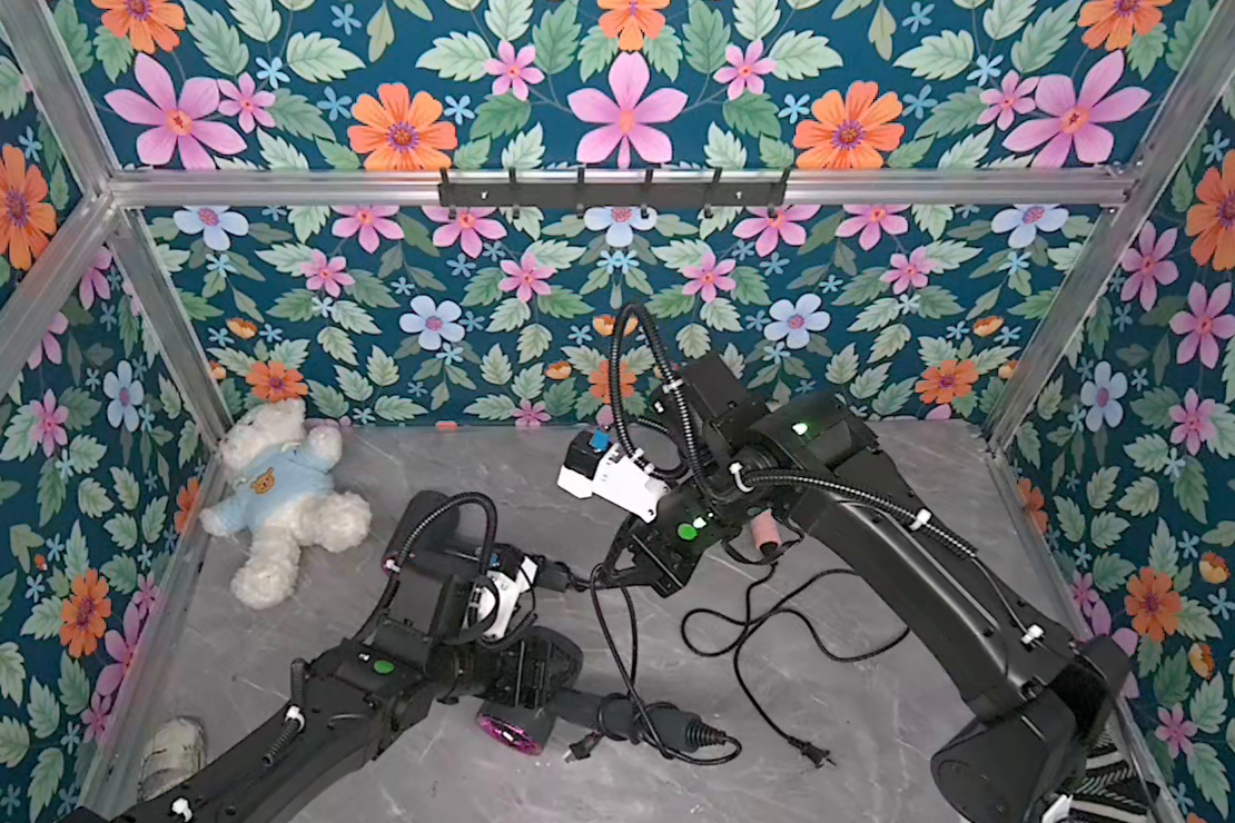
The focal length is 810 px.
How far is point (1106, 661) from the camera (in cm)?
48.8
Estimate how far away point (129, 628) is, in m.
1.033
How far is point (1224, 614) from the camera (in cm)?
86.1
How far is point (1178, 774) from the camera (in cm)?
92.4
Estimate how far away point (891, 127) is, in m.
0.911
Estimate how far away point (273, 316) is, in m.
1.106
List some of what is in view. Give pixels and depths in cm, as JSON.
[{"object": "white teddy bear blue shirt", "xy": [285, 494], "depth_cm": 105.2}]
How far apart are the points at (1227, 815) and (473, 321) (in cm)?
104.3
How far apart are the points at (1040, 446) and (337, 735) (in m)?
1.071
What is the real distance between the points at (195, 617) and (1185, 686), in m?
1.171
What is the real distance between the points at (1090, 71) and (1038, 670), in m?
0.732
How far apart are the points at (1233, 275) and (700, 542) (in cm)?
66.3
